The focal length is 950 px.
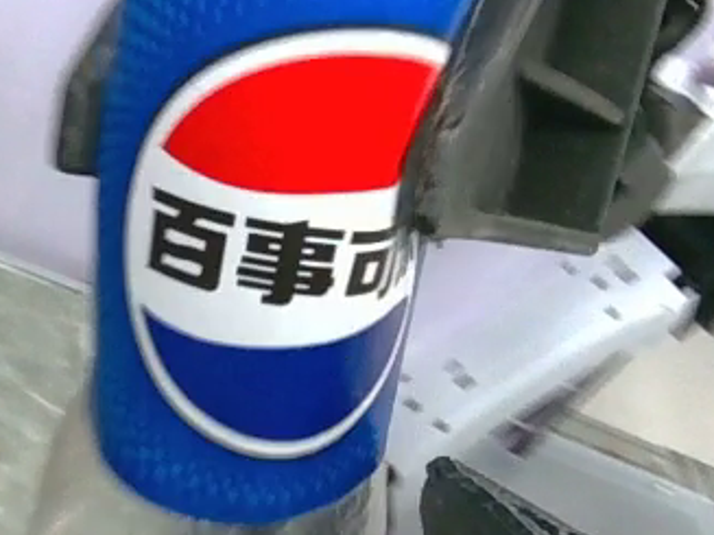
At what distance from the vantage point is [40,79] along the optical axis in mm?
671

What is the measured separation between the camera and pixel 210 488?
0.118 meters

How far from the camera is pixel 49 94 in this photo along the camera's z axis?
68.0 cm

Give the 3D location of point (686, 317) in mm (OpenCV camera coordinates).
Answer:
(171, 28, 537)

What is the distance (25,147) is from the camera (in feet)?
2.294

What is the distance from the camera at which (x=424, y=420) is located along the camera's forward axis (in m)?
0.504

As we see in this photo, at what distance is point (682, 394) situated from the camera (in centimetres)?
110.6

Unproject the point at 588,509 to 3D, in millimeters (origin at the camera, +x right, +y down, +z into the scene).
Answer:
(196, 210, 843)

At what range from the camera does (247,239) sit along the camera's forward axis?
0.103 meters

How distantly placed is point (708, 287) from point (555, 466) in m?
0.373

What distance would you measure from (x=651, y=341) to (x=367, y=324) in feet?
1.476

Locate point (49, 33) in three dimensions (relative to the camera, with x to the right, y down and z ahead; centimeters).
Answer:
(-21.7, -16.5, 65.4)

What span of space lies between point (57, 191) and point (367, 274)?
0.661m

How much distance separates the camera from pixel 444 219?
11.8 cm

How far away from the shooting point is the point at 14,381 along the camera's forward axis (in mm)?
606

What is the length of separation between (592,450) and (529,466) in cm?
10.5

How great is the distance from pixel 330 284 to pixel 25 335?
58.4cm
